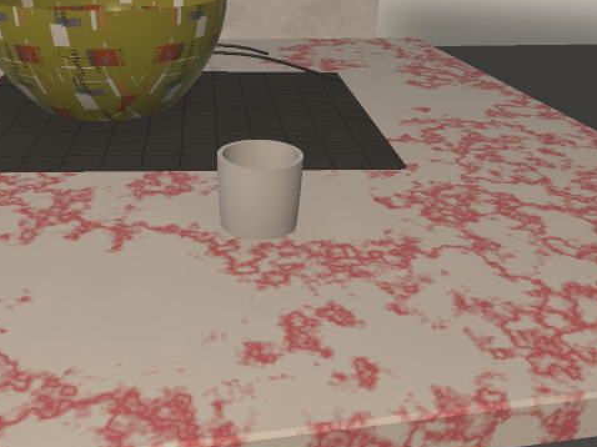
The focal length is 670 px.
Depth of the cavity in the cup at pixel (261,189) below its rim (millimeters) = 40
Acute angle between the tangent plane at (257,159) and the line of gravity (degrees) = 1
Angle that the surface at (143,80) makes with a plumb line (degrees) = 30
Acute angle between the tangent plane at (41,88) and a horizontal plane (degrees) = 56
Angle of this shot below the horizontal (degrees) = 26
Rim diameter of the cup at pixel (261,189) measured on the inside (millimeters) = 47
